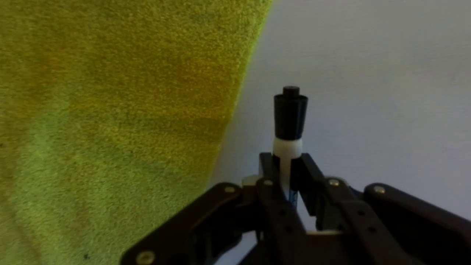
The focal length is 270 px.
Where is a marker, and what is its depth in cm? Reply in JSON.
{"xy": [290, 101], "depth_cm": 14.0}
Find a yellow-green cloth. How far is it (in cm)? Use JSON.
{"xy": [123, 68], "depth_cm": 18.0}
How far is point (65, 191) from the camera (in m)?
0.208
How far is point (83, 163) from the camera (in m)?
0.202
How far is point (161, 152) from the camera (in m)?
0.198
